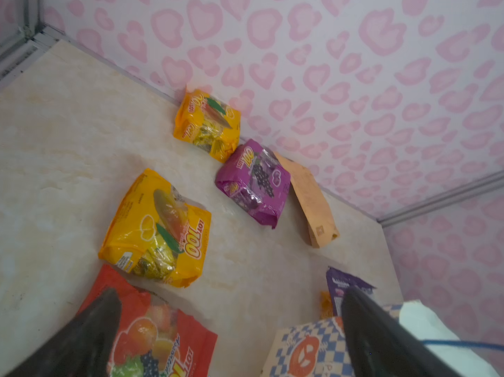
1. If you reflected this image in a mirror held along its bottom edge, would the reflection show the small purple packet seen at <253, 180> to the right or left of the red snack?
Right
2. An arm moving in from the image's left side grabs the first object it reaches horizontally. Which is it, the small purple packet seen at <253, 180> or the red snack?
The red snack
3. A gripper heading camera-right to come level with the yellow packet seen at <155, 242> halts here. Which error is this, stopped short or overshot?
Overshot
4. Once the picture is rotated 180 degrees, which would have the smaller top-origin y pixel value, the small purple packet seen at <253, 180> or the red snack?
The red snack
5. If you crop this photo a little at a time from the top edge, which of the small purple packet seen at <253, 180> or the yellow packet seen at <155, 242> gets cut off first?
The small purple packet
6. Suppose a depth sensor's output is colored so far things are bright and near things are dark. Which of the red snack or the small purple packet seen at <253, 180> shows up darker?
The red snack
